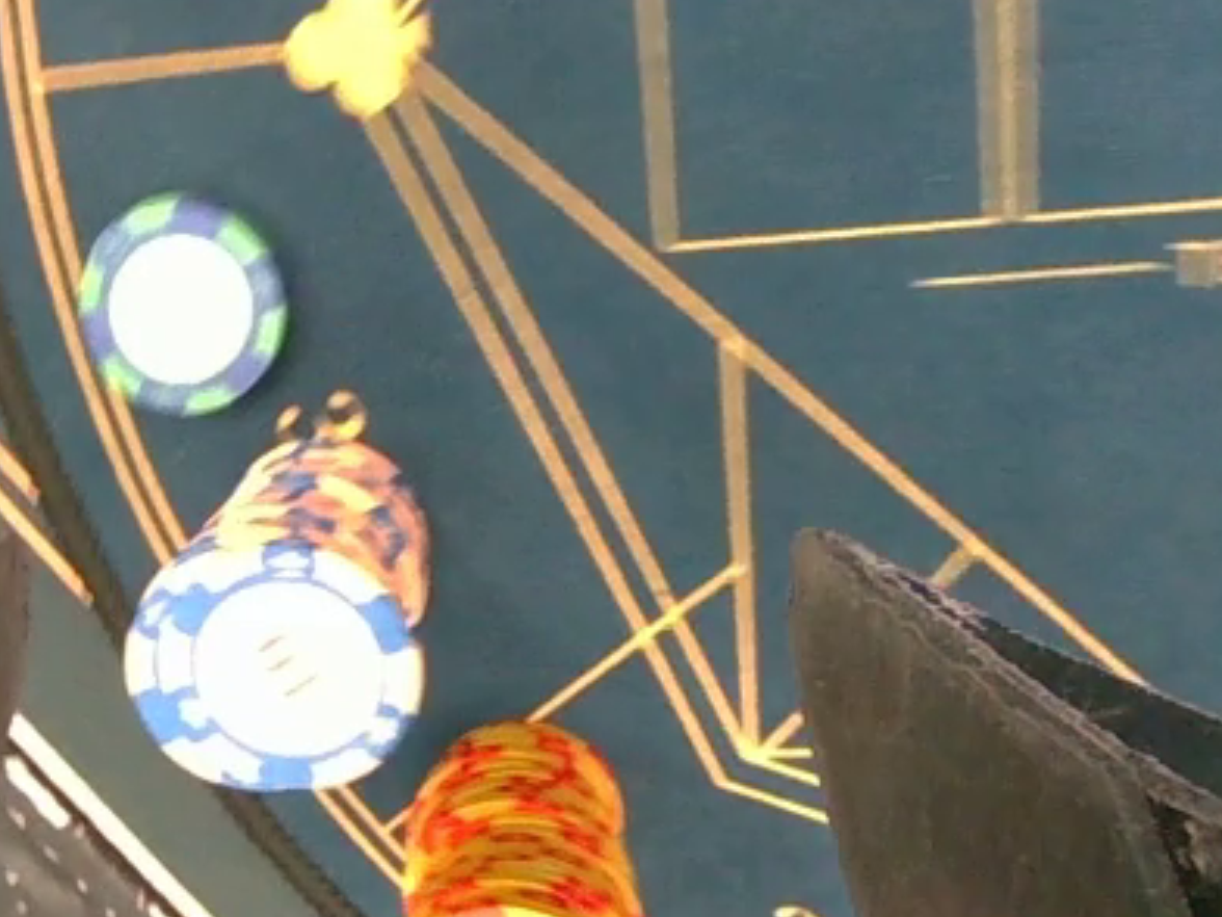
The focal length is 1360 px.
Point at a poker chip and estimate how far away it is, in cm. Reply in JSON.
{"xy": [182, 300], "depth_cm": 25.7}
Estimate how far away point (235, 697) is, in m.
0.209
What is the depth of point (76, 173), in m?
0.266
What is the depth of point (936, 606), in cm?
11.6
